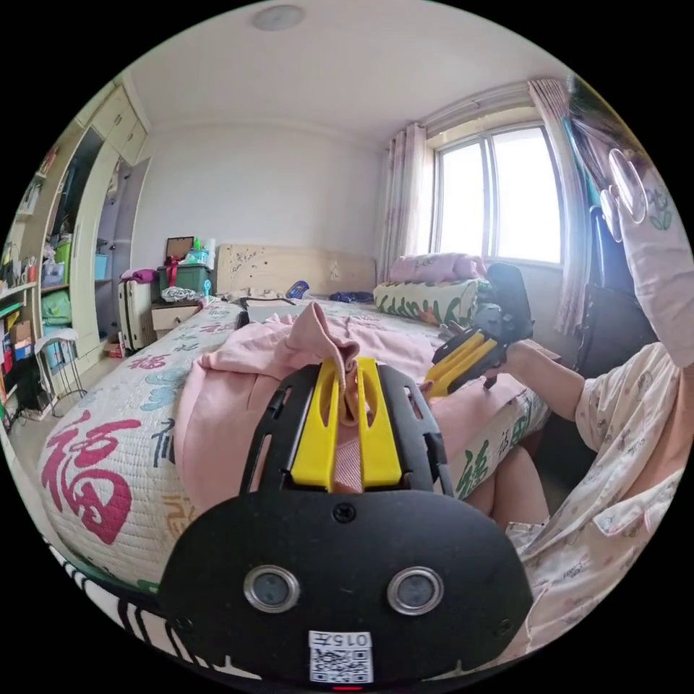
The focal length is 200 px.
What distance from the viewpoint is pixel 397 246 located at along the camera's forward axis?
2.15 meters

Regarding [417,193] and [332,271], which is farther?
[332,271]

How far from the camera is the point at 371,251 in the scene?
267.5cm

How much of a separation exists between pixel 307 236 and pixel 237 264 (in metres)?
0.93

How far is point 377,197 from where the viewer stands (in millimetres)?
2428

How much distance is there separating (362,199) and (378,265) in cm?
101.2

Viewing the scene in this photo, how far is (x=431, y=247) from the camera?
2107mm

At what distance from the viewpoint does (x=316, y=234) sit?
2.32 metres

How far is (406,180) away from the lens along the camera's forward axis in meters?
1.81

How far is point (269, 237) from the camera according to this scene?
2.09 meters

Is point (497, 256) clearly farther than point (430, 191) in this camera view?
No

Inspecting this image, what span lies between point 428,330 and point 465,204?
1.82 meters

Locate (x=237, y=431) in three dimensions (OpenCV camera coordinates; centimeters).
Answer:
(-13.3, 9.1, 20.5)

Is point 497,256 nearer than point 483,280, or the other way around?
point 483,280

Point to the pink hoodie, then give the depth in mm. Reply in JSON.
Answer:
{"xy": [231, 390], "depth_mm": 292}

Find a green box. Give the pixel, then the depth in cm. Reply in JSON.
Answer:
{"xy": [181, 277], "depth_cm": 148.0}

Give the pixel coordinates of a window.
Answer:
(499, 194)

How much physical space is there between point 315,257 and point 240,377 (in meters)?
2.42

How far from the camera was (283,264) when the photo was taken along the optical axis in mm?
2221

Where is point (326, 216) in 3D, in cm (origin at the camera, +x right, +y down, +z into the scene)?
(-32.3, -179.9, 228.5)
